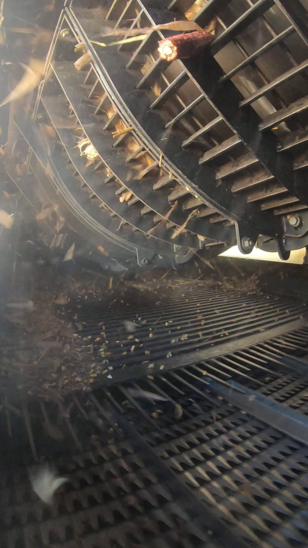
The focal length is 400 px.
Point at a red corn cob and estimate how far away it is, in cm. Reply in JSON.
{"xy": [184, 45], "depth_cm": 54.6}
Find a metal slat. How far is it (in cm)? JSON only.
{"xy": [258, 53], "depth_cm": 53.4}
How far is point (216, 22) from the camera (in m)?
0.583
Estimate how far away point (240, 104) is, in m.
0.619
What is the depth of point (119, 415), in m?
0.633
